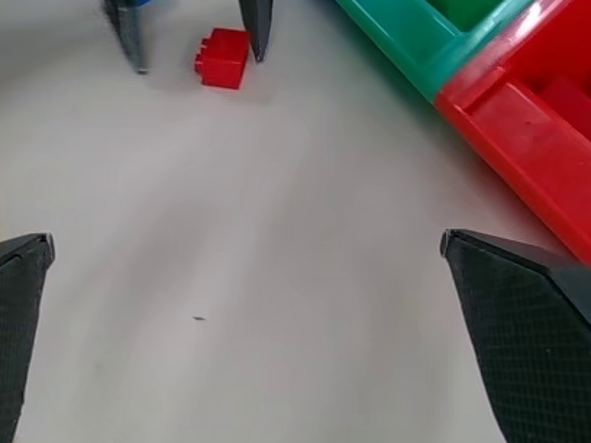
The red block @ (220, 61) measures 24 mm across.
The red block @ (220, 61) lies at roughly 271 mm from the camera.
